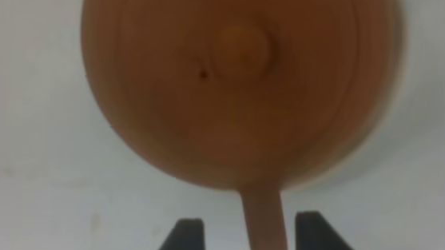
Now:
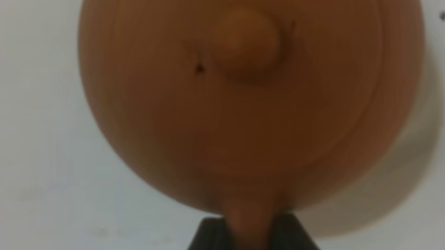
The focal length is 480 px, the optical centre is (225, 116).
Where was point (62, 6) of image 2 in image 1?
out of view
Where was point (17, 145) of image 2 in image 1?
out of view
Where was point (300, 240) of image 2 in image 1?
on the gripper
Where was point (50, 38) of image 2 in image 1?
out of view
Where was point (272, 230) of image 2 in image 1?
on the gripper
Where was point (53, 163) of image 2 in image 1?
out of view
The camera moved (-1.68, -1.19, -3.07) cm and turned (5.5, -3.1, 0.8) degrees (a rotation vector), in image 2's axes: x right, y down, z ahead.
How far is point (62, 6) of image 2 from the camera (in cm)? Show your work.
Match in image 1: out of view, so can't triangulate
Estimated depth ≈ 21.7 cm
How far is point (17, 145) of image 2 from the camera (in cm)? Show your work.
Match in image 1: out of view, so can't triangulate
Estimated depth ≈ 22.2 cm
